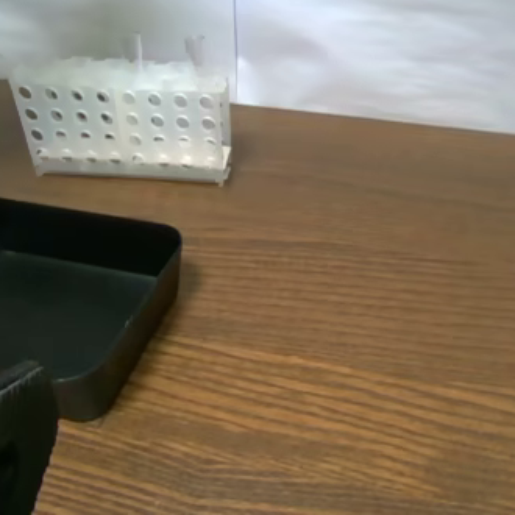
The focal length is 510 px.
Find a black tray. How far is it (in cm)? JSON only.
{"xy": [2, 281], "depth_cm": 34.9}
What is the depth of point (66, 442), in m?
0.26
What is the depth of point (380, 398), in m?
0.29
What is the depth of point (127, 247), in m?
0.35
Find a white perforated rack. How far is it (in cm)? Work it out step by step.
Position in the image: (124, 117)
Endpoints: (17, 106), (227, 112)
Apparent size = √((227 − 17)² + (112 − 106)²) = 210 px
True size ≈ 18.3 cm
Depth = focal length × true size ÷ apparent size = 510 × 18.3 ÷ 210 = 44.4 cm
